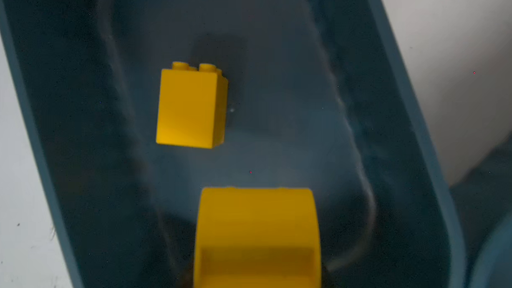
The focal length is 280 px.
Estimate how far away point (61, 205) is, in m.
0.128
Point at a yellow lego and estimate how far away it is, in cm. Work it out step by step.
Pixel: (192, 105)
Endpoints: (189, 146), (195, 68)
Apparent span = sqrt((195 - 189)^2 + (146 - 68)^2) = 78 px
Actual span ≈ 4.0 cm
Distance from the camera = focal length * actual span / apparent span = 280 * 4.0 / 78 = 14.4 cm
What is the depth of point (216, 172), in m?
0.183
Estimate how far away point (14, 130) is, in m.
0.201
